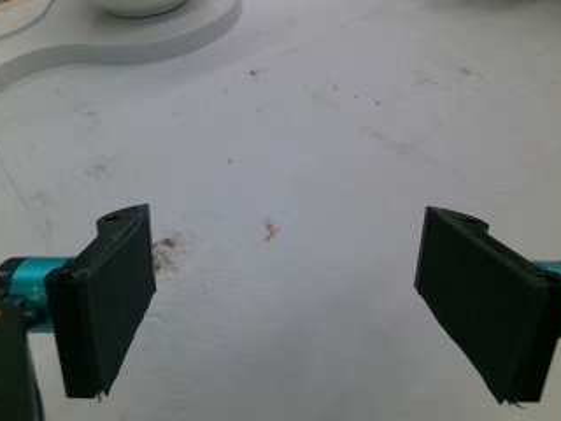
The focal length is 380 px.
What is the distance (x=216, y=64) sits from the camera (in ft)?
0.95

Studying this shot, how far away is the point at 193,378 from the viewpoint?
13.7 cm

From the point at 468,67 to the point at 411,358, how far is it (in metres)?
0.24

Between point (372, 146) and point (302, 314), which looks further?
point (372, 146)

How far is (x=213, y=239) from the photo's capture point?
0.18 m

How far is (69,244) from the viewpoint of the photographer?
0.574ft

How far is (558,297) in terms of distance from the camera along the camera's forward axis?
0.222 ft

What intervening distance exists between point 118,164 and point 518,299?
0.20 m

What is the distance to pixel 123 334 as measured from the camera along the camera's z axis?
0.08 meters

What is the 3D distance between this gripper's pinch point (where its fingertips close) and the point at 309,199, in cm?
8.6

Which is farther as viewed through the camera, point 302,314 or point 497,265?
point 302,314

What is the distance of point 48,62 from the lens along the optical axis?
27.8cm

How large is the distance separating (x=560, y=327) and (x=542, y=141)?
20.1cm

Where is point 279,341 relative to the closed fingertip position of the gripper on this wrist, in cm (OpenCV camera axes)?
(-0.1, 4.4, 3.5)

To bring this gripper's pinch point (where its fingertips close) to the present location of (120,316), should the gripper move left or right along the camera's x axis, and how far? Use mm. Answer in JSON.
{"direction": "left", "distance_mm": 34}

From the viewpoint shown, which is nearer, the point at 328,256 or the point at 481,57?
the point at 328,256

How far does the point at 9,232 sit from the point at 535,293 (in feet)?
0.69

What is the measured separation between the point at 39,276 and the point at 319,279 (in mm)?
116

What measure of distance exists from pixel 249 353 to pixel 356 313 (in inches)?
1.81

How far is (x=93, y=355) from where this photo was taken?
6.7 cm

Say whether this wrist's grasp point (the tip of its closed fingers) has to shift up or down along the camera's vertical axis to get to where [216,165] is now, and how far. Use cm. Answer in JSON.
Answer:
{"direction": "up", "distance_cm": 3.2}

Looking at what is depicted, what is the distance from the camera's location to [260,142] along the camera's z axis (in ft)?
0.74

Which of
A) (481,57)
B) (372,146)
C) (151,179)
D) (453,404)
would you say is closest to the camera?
(453,404)

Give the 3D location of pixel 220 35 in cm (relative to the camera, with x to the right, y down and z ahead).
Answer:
(-5.1, -14.6, 31.2)

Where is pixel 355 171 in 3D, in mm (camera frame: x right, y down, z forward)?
(40, -22, 212)

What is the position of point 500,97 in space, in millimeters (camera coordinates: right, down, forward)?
(145, -75, 264)

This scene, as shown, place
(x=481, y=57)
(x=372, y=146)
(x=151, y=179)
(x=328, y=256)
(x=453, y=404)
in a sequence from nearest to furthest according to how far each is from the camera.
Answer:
(x=453, y=404), (x=328, y=256), (x=151, y=179), (x=372, y=146), (x=481, y=57)
